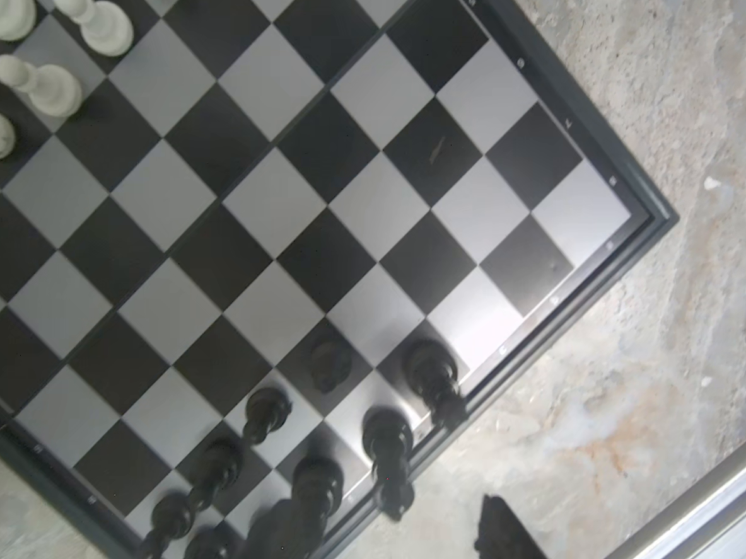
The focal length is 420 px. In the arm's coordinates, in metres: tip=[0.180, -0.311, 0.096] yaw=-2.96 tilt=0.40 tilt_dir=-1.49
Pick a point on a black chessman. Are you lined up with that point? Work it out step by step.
Black chessman: at (384, 432)
Going straight down, the gripper lands at: (379, 401)
Offset right in the picture ≈ 0.002 m
Offset up in the picture ≈ -0.008 m
Picture right, in the arm's axes = (cos(yaw), sin(yaw)) = (cos(-2.96), sin(-2.96)) = (-0.984, -0.181)
Picture up, in the arm's axes = (-sin(yaw), cos(yaw)) = (0.181, -0.984)
Move = offset right * picture right + offset up * picture up = 0.002 * (-0.984, -0.181) + (-0.008) * (0.181, -0.984) = (-0.003, 0.008) m
New position = tip + move = (0.180, -0.311) + (-0.003, 0.008) = (0.177, -0.303) m
Distance to move = sqrt((-0.003)^2 + 0.008^2) = 0.009 m
Lined up (within 0.02 m)? 0.009 < 0.02, so yes
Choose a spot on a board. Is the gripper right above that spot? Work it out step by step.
Board: at (338, 159)
Going straight down, the gripper lands at: (379, 401)
Offset right in the picture ≈ -0.016 m
Offset up in the picture ≈ 0.087 m
Picture right, in the arm's axes = (cos(yaw), sin(yaw)) = (cos(-2.96), sin(-2.96)) = (-0.984, -0.181)
Picture up, in the arm's axes = (-sin(yaw), cos(yaw)) = (0.181, -0.984)
Move = offset right * picture right + offset up * picture up = -0.016 * (-0.984, -0.181) + 0.087 * (0.181, -0.984) = (0.031, -0.083) m
New position = tip + move = (0.180, -0.311) + (0.031, -0.083) = (0.211, -0.394) m
Distance to move = sqrt(0.031^2 + (-0.083)^2) = 0.089 m
Lined up (within 0.02 m)? 0.089 >= 0.02, so no
